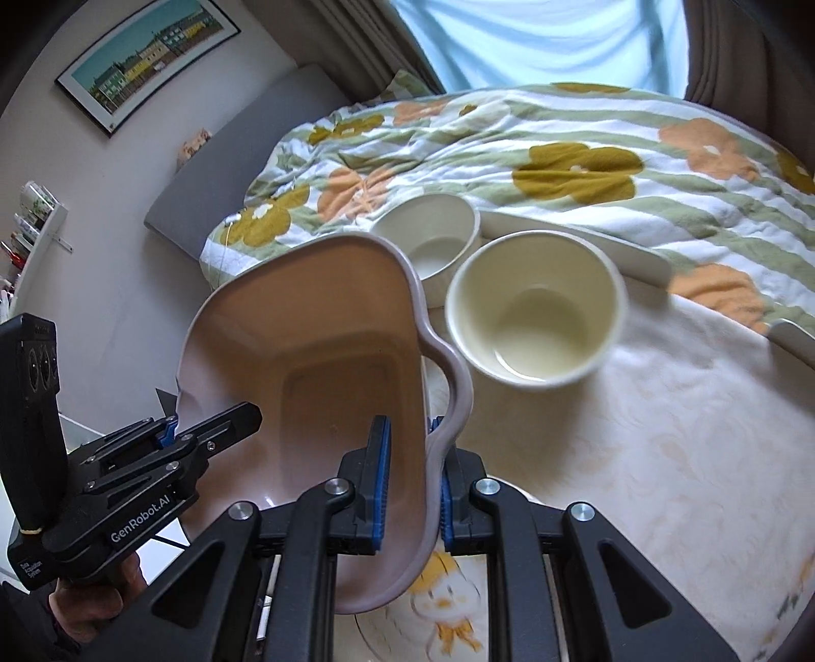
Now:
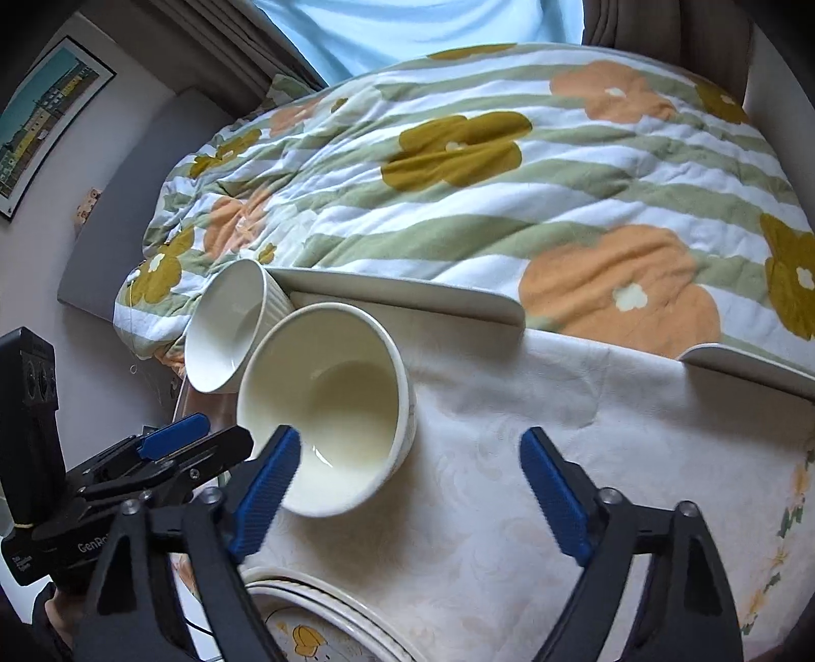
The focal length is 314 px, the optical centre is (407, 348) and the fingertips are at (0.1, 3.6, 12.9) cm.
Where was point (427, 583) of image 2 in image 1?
[583, 494]
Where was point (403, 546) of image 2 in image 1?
[566, 456]
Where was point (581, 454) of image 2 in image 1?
[705, 389]
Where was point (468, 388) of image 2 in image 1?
[633, 326]
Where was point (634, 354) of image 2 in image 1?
[737, 324]
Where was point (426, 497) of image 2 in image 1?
[595, 409]
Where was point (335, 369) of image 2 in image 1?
[526, 295]
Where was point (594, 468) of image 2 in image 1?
[713, 401]
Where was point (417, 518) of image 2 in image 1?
[584, 429]
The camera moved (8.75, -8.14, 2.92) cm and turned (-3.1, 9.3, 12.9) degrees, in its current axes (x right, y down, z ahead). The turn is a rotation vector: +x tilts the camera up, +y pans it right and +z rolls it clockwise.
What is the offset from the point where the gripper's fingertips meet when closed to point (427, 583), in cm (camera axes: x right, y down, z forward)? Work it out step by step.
Same point in image 1: (583, 494)
Lens distortion: too large to triangulate
Depth by eye ≈ 15.0 cm
Right of the camera ≈ 1.2 cm
Down from the camera ≈ 14.3 cm
Offset = (right, down, depth) - fingertips = (1.2, 14.3, 15.0) - (0.1, 3.6, 12.9) = (1.1, 10.7, 2.1) cm
If I closed now, would that point be between the fingertips? no
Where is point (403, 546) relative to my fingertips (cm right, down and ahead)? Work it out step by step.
Same point in image 1: (566, 456)
Lens distortion: too large to triangulate
Depth by eye ≈ 16.3 cm
Right of the camera ≈ -0.2 cm
Down from the camera ≈ 12.0 cm
Offset = (right, down, depth) - fingertips = (-0.2, 12.0, 16.3) - (0.1, 3.6, 12.9) = (-0.3, 8.4, 3.4) cm
If I closed now, would that point be between the fingertips? no
